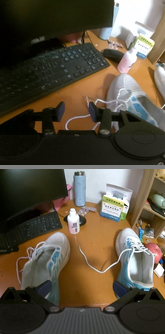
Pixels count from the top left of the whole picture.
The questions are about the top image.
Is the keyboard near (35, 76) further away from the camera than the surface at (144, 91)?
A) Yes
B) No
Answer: B)
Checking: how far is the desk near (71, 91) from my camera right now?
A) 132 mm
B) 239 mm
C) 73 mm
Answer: B)
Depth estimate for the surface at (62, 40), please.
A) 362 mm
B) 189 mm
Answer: A)
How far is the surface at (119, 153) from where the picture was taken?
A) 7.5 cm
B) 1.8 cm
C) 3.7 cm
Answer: C)
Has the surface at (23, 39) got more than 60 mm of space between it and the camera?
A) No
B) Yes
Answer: B)
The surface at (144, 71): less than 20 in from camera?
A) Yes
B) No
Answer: A)
